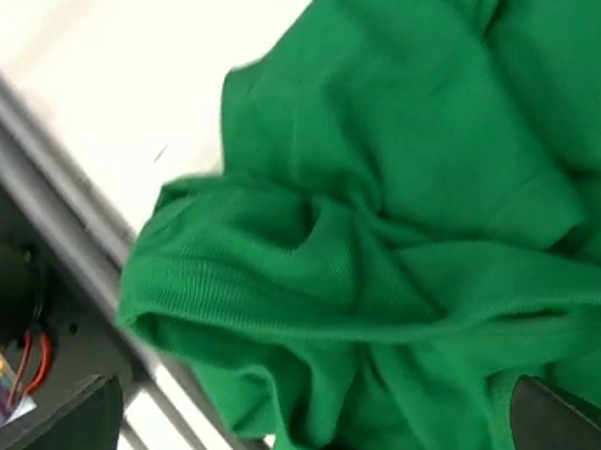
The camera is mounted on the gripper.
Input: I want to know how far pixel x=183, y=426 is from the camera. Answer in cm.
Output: 35.7 centimetres
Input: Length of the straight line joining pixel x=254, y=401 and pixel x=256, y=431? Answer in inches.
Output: 0.6 inches
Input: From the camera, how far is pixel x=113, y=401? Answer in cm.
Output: 14.3 centimetres
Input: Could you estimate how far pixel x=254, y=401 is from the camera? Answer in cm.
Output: 31.6 centimetres
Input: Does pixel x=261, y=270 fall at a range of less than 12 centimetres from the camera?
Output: no
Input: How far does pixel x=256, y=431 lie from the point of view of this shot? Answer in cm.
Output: 31.5 centimetres
